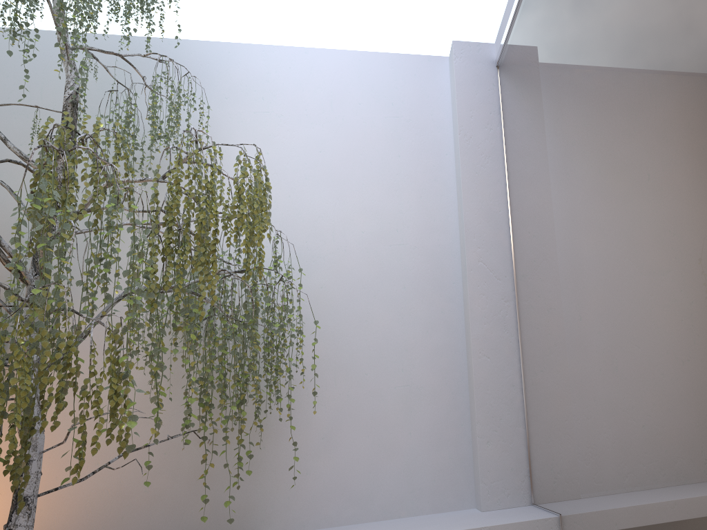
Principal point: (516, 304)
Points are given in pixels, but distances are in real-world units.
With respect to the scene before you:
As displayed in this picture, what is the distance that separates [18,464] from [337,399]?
163 centimetres

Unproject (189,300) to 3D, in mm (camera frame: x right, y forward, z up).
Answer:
(-1339, 2373, 15)

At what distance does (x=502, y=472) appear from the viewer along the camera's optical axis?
3.28m

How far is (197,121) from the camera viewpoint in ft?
11.5

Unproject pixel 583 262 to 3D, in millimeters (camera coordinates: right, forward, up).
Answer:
(275, 2421, 174)

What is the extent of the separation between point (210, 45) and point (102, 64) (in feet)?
2.28

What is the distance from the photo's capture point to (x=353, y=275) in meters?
3.51

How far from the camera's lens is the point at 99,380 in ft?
6.09

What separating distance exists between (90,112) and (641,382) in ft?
11.5

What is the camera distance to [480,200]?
11.8 ft

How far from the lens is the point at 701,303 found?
158 cm

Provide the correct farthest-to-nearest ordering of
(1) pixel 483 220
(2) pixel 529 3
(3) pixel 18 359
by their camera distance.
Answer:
(1) pixel 483 220
(2) pixel 529 3
(3) pixel 18 359

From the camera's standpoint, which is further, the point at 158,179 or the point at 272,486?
the point at 272,486

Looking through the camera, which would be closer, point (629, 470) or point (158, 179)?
point (629, 470)

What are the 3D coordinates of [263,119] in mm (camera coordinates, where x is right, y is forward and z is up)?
(-1590, 3590, 1146)

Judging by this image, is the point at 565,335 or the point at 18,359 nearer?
the point at 18,359

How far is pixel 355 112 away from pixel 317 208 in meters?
0.70

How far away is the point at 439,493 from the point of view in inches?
132

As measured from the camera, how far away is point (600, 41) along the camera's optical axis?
2201 mm

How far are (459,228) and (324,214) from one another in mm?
832

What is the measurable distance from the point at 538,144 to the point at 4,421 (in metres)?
3.03

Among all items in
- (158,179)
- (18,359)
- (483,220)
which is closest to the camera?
(18,359)

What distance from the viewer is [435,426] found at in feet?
11.2
